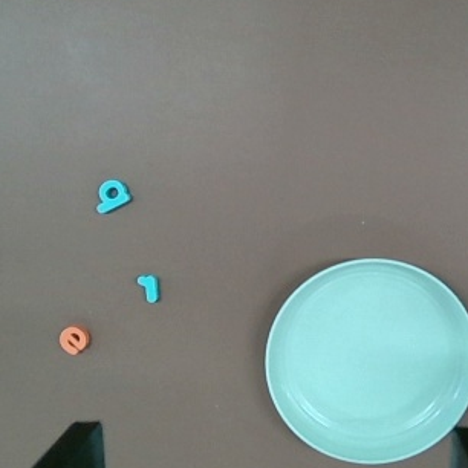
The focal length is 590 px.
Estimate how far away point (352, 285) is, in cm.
55.9
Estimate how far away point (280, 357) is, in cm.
55.8
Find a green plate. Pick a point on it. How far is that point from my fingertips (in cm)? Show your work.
Where the fingertips would meet: pixel (282, 439), depth ≈ 16.4 cm
Green plate: pixel (373, 358), depth ≈ 56.8 cm
Forward = object depth - fingertip depth = 56.8 - 16.4 = 40.4 cm
Right of the fingertips ≈ 6.1 cm
Down from the fingertips ≈ 6.9 cm
Distance = √(forward² + right² + down²) = √(40.4² + 6.1² + 6.9²) = 41.4 cm
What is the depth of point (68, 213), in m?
0.556
